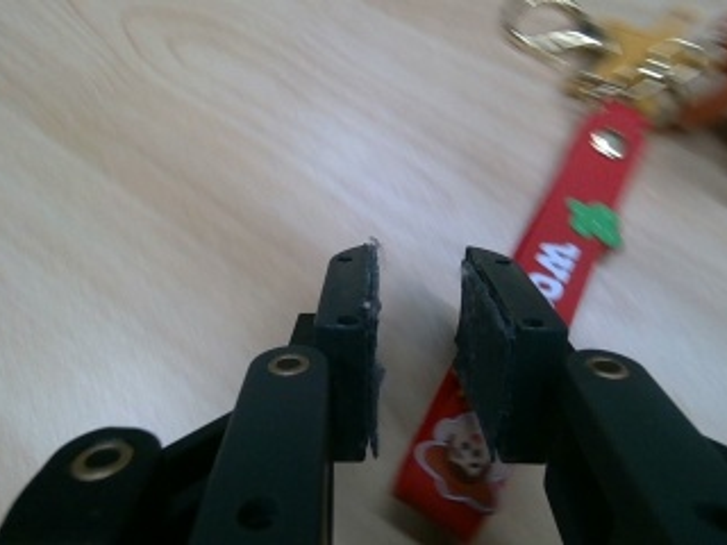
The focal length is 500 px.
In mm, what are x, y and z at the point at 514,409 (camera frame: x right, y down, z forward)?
(22, 20, 73)

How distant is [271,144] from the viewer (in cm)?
13.7

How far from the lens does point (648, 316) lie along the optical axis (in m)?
0.11

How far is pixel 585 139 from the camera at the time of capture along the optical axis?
0.12 meters

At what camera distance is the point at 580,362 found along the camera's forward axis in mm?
69

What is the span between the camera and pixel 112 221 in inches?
5.16

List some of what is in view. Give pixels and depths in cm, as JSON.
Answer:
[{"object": "red keychain strap", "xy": [562, 266], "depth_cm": 11.1}]

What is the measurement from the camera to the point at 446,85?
0.458ft

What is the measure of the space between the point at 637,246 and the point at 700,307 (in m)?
0.02

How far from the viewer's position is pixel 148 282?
0.403ft

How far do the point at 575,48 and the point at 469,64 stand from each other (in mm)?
31

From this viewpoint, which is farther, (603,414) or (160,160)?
(160,160)

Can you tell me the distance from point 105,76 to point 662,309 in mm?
167

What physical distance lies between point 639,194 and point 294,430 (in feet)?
0.35

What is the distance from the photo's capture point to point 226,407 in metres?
0.11

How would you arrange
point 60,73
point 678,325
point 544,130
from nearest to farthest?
1. point 678,325
2. point 544,130
3. point 60,73

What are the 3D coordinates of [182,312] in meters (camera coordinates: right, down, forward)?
(-0.043, 0.009, 0.119)

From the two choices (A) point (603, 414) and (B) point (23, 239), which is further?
(B) point (23, 239)
